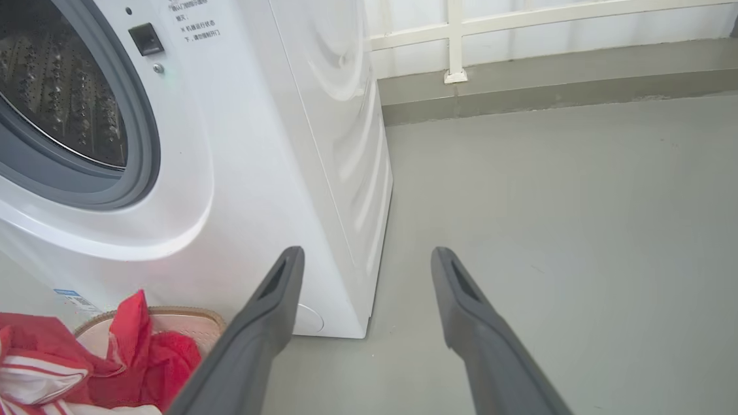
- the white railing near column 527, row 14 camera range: 80.8 centimetres
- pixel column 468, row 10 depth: 83.3 centimetres
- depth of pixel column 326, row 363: 45.7 centimetres
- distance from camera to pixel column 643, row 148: 66.7 centimetres
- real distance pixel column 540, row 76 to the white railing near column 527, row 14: 15.8 centimetres
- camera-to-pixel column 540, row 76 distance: 85.2 centimetres
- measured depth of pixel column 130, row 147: 30.3 centimetres
